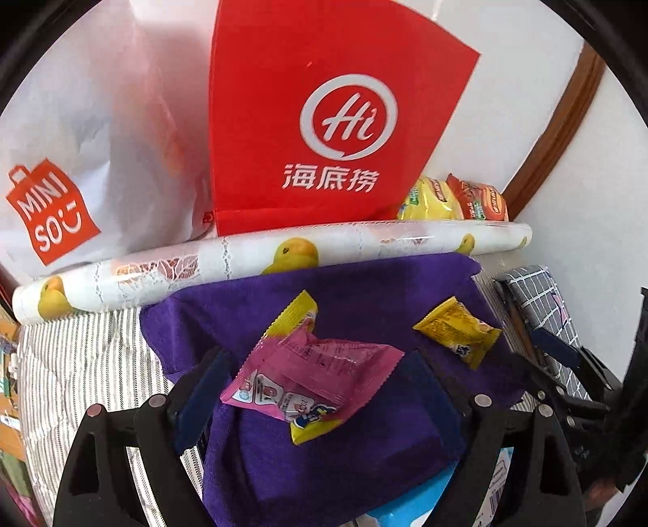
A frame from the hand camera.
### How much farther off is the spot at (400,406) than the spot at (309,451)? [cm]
~3.7 centimetres.

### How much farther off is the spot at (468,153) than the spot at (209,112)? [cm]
~24.3 centimetres.

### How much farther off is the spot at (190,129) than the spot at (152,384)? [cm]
~5.7 centimetres.

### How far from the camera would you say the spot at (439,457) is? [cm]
~16.5 centimetres.

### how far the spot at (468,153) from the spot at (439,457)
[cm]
~50.3 centimetres.

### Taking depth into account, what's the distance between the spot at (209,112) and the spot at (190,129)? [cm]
~12.4 centimetres.

